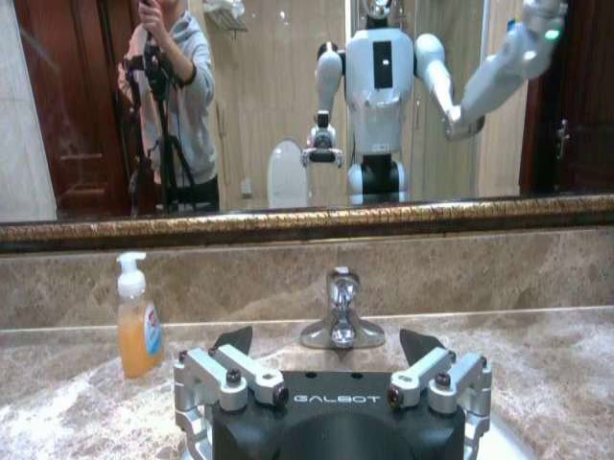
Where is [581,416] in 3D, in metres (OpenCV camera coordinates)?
(0.341, 0.174, 0.388)

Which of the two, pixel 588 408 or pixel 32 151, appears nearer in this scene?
pixel 588 408

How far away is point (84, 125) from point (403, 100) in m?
1.667

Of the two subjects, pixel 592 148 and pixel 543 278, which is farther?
pixel 592 148

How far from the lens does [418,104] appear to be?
8.474 ft

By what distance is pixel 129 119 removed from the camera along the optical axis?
1.701 m

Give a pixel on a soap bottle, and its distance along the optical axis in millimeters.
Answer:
[136,315], 499 millimeters

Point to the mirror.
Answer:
(269, 104)

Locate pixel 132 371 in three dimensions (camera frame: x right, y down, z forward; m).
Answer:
(-0.290, 0.169, 0.497)

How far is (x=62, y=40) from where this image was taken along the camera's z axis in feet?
5.243

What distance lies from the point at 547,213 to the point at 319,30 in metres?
2.390

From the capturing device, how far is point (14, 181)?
3.366 ft

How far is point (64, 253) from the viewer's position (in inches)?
23.75

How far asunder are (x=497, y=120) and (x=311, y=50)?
57.25 inches

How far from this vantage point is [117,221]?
1.907 feet

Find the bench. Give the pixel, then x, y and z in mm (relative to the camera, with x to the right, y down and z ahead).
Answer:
(566, 364), at (385, 150, 463)

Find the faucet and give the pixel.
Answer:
(342, 311)

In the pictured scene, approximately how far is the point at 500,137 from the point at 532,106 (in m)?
0.306

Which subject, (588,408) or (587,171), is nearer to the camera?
(588,408)

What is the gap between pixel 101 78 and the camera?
1.651 metres

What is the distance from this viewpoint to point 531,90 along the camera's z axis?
5.034 feet
